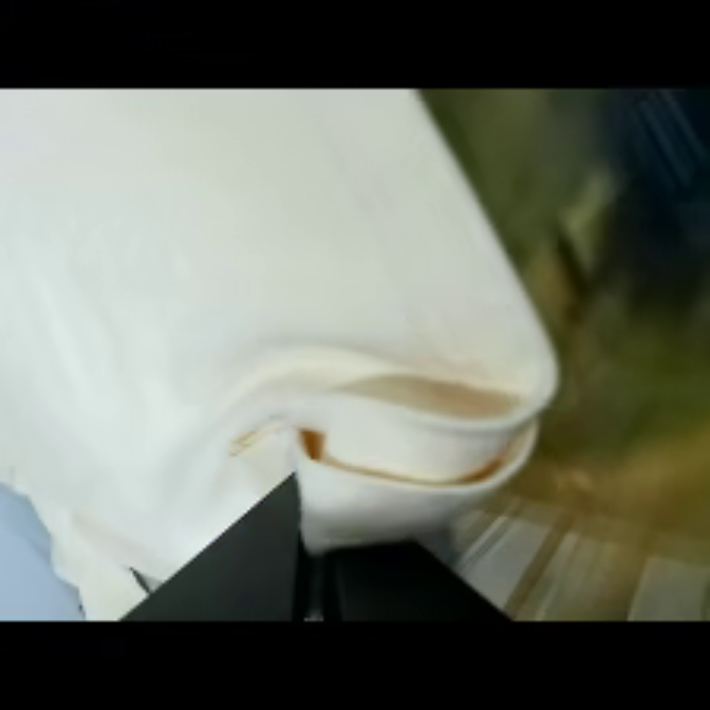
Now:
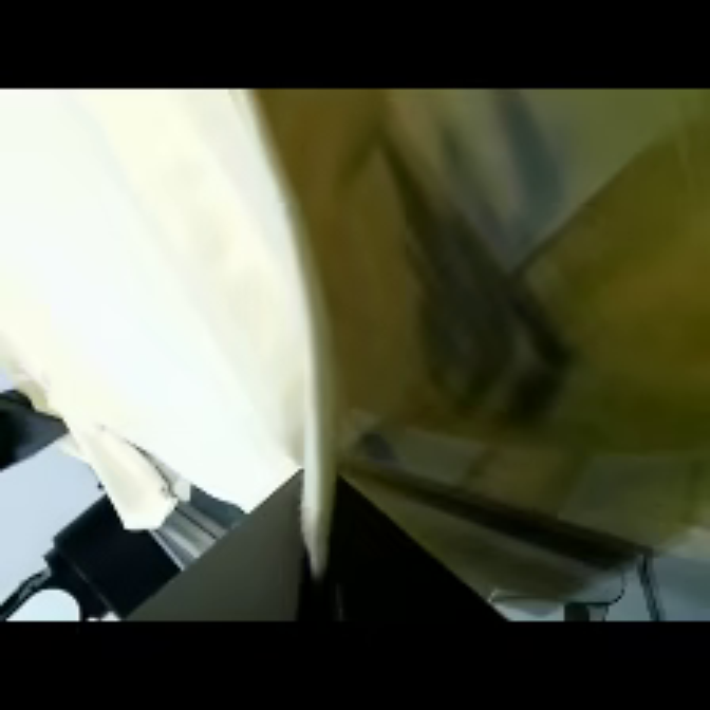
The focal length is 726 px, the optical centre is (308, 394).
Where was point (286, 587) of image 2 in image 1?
on the gripper
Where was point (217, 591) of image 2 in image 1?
on the gripper
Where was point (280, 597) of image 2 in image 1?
on the gripper
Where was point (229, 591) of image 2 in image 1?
on the gripper
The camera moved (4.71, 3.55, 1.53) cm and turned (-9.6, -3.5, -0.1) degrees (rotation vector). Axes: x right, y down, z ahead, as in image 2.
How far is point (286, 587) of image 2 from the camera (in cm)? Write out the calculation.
Match in image 1: it moves with the camera, so can't triangulate
Depth by eye ≈ 13.9 cm
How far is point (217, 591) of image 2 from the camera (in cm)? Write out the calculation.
Match in image 1: it moves with the camera, so can't triangulate
Depth by eye ≈ 13.2 cm
